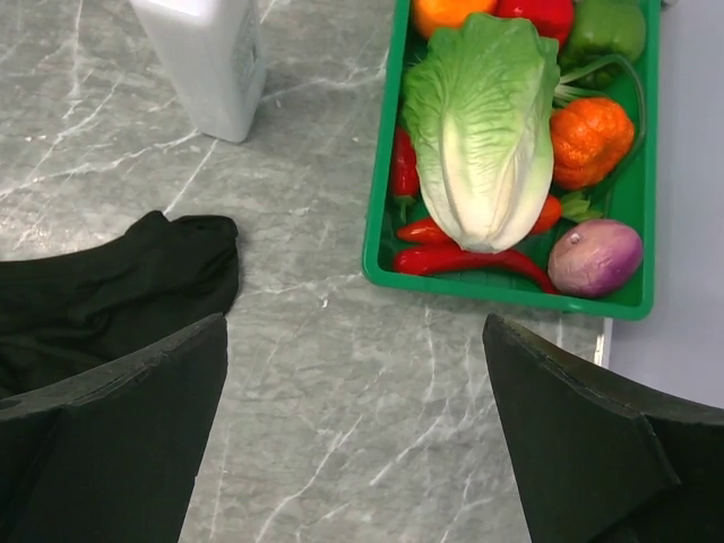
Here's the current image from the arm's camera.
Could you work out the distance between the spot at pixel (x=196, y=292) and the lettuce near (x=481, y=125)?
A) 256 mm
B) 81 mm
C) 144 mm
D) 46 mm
A)

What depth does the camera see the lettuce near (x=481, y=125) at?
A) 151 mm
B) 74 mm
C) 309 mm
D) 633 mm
C)

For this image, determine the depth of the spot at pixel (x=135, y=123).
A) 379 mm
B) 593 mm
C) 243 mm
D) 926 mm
A)

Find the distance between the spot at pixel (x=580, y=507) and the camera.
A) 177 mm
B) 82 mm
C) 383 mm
B)

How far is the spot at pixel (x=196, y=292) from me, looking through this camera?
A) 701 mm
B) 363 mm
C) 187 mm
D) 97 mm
B)

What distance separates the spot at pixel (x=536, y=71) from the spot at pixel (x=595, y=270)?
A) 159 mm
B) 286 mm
A)

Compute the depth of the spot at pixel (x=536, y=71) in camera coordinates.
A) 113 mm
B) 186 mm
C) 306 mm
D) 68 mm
C)

